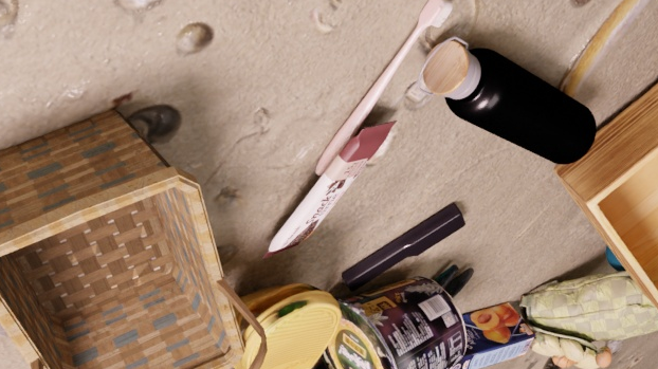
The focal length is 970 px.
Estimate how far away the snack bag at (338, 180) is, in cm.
82.7
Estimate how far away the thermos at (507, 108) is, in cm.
83.4
